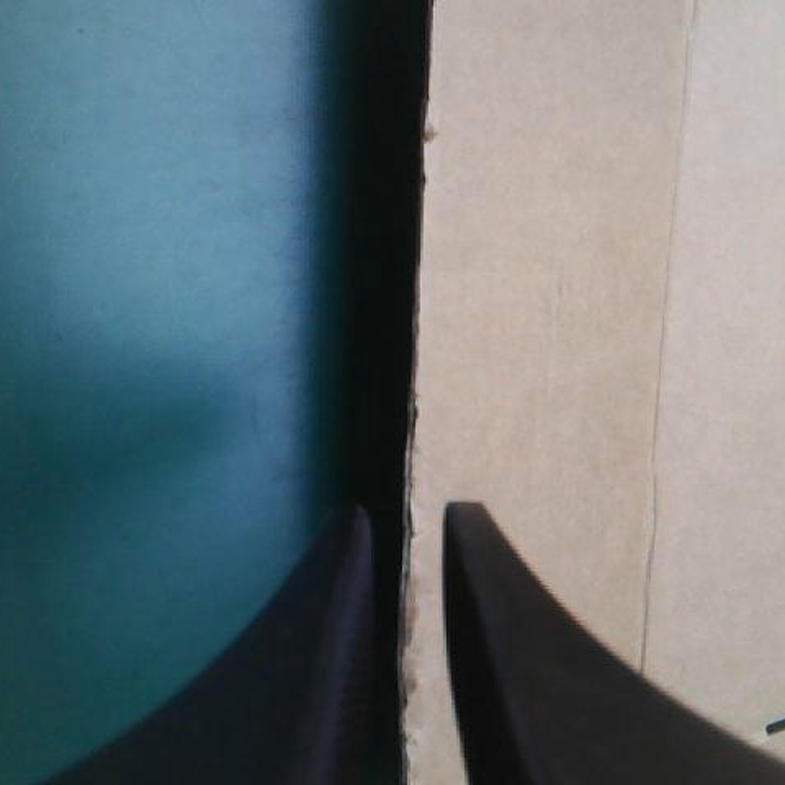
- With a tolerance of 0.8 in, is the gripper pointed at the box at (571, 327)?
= Nope
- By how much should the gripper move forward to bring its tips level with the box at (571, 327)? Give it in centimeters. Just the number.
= 10
